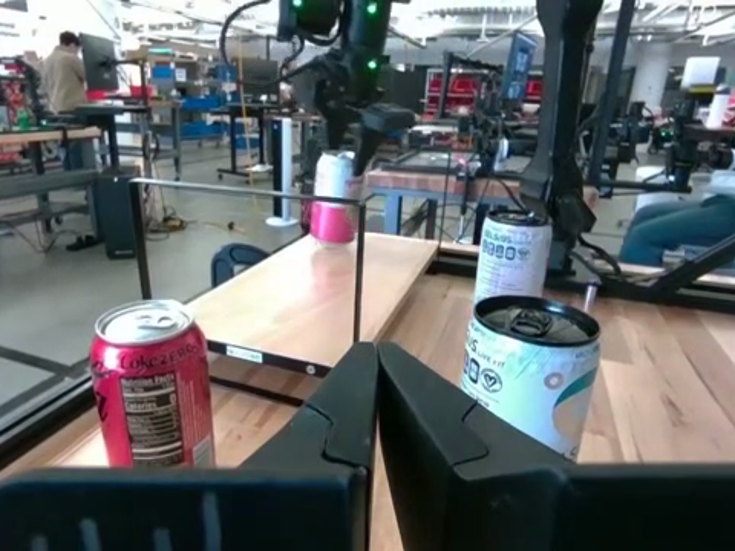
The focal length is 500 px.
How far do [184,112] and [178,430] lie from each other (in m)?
4.78

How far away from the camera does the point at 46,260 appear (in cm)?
320.9

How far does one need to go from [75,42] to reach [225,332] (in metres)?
3.90

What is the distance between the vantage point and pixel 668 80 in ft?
12.94

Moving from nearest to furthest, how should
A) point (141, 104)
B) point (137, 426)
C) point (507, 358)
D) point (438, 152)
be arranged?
1. point (507, 358)
2. point (137, 426)
3. point (438, 152)
4. point (141, 104)

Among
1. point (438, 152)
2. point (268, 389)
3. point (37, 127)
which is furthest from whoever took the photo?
point (37, 127)

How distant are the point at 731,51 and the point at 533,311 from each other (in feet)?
16.18

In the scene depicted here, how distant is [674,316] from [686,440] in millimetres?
291

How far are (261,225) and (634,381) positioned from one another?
3.67 m

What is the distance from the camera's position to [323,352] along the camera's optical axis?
1.377 ft

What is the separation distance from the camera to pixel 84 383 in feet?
1.31

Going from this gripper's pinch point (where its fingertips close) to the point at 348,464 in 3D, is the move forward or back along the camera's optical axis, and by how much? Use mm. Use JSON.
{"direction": "back", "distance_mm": 52}

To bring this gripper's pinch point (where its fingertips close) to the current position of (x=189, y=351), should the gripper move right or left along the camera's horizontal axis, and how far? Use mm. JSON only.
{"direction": "left", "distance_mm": 103}

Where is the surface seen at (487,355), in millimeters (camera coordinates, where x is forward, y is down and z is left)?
(223, 35, -53)

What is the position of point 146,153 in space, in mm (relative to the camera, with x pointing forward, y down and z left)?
(3987, -1010, 1835)

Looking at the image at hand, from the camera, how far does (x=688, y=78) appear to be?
3.86 meters

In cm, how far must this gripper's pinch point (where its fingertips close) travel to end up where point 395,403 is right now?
2.6

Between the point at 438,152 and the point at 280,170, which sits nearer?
the point at 438,152

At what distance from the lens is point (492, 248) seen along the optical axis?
0.43 m

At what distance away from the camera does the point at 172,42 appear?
171.81 inches

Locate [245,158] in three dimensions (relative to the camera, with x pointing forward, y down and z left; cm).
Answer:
(463.0, -110.8, 115.6)

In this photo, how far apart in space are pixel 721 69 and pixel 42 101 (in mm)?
4981

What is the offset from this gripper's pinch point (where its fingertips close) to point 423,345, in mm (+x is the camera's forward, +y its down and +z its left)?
(434, 56, -57)

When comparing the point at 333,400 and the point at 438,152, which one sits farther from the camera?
the point at 438,152

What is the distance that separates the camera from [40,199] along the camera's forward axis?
11.990 ft

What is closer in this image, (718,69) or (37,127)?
(37,127)

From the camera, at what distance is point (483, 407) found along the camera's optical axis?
75 millimetres
